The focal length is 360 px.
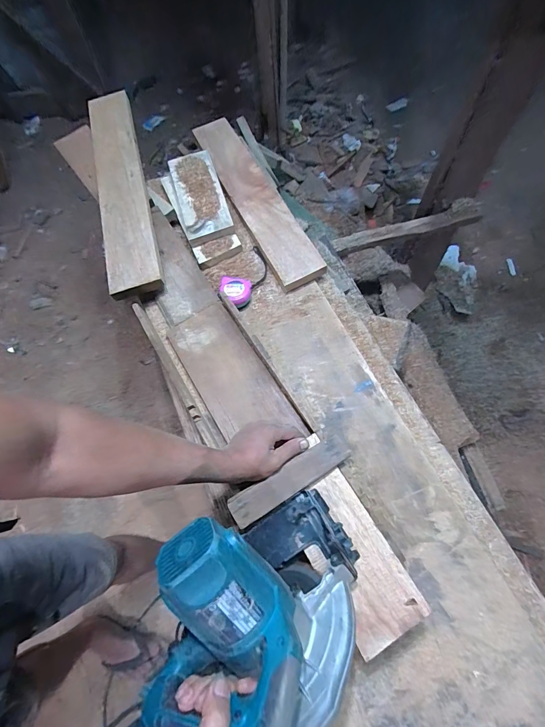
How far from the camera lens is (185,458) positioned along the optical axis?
1.500 feet

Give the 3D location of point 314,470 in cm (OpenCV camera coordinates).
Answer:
(6.2, 15.8, 53.9)

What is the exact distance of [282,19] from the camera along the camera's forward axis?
1.39 metres

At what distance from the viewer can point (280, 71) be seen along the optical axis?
4.994ft

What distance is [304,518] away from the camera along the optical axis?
52.7 centimetres

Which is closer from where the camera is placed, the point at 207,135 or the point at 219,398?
the point at 219,398

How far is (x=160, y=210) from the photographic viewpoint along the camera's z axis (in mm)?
888

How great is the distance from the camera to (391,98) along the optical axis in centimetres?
216.0

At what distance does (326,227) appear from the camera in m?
1.35

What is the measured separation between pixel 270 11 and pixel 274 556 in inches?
68.40

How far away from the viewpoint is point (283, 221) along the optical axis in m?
0.86

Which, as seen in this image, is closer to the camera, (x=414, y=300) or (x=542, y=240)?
(x=414, y=300)

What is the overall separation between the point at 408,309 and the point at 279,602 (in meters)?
1.10

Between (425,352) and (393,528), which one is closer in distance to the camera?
(393,528)

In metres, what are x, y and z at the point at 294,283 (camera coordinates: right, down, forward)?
(0.047, -0.174, 0.790)

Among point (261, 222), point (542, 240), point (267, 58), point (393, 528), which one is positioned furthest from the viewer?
point (542, 240)

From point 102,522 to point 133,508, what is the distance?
0.10 meters

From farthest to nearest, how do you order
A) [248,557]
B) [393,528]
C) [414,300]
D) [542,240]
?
1. [542,240]
2. [414,300]
3. [393,528]
4. [248,557]

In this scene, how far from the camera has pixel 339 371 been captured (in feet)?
2.35

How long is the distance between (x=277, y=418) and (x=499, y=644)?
0.45 meters

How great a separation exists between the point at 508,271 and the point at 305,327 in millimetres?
1492

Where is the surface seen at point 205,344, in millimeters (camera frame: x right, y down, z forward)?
(-130, -37, 702)

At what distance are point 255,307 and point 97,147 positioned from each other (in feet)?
2.16
